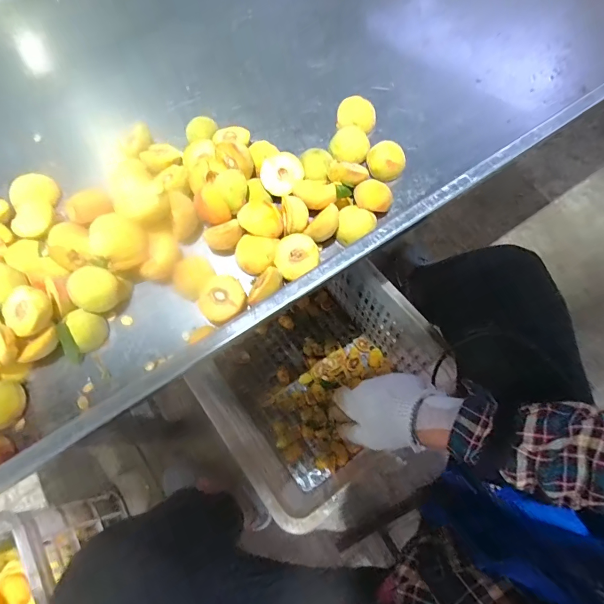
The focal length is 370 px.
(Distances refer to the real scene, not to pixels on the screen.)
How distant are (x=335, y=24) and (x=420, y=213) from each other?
1.476ft

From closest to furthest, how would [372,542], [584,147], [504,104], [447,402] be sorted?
1. [447,402]
2. [504,104]
3. [372,542]
4. [584,147]

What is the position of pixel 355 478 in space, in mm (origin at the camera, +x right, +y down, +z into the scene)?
(113, 370, 777)

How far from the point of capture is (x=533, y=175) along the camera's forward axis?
1.03 metres

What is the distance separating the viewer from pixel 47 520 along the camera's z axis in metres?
0.60

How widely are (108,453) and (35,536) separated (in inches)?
11.33

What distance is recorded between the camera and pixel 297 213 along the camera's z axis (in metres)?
0.51

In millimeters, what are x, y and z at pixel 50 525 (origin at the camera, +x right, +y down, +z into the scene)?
(-411, 365, 605)

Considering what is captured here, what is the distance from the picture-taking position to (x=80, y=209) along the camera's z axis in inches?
20.81

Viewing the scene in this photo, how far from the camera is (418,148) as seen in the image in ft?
1.90

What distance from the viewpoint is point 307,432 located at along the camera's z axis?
812mm

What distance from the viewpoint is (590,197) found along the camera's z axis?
100.3 centimetres

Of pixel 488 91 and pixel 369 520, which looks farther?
pixel 369 520

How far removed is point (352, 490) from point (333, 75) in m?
0.80

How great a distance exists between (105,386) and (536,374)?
1.765ft

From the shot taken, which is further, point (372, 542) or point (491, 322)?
point (372, 542)

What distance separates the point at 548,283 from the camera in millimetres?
435

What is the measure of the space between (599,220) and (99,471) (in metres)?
1.39

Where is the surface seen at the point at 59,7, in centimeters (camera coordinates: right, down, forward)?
(-47.6, -57.9, 72.8)

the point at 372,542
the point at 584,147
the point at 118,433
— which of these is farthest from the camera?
the point at 584,147

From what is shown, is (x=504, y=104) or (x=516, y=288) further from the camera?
(x=504, y=104)

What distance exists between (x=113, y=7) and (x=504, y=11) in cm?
78.3

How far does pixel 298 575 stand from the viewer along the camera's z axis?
0.46 m
